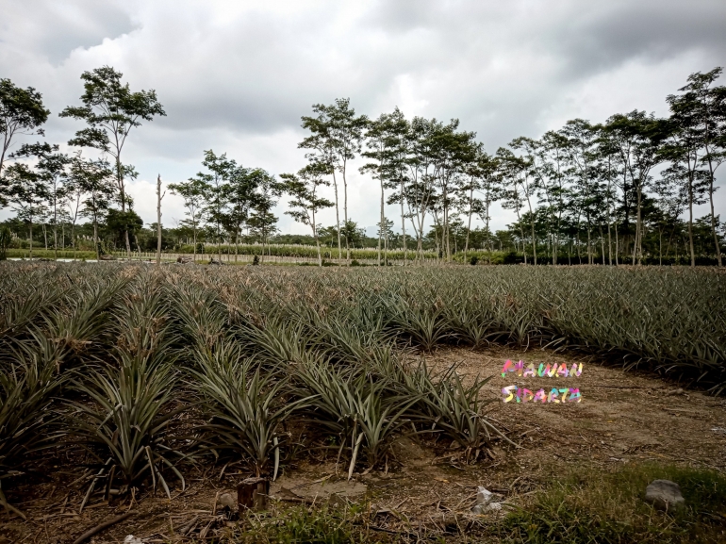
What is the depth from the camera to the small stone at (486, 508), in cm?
164.1
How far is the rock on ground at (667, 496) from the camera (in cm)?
155.3
